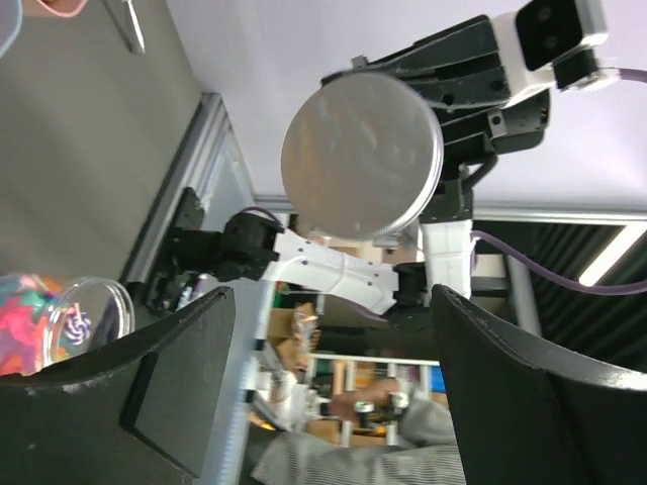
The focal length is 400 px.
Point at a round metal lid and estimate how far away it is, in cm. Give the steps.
Pixel: (362, 154)
Endpoints: (313, 223), (413, 90)
Span in the image = √((413 − 313)² + (223 − 90)²) = 166 px
Physical span ≈ 8.1 cm
Depth = focal length × physical span ÷ span in the image = 400 × 8.1 ÷ 166 = 19.5 cm
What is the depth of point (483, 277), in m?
4.603
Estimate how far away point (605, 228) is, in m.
3.217
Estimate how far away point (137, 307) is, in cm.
49.0
